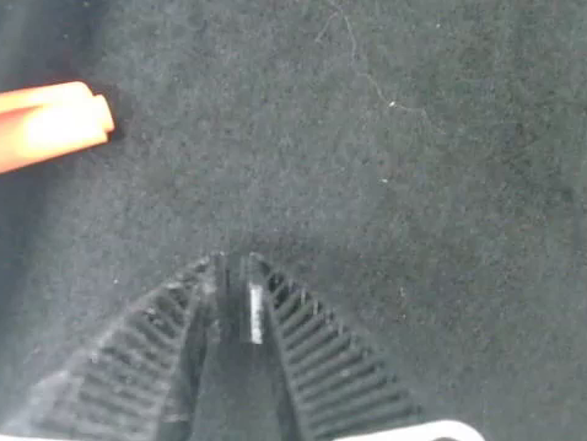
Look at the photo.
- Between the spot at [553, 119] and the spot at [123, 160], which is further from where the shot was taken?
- The spot at [553, 119].
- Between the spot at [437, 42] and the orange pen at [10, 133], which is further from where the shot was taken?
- The spot at [437, 42].
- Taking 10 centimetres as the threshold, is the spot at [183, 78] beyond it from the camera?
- Yes.
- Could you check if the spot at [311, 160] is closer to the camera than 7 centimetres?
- No.
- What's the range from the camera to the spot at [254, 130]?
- 14.8 centimetres.
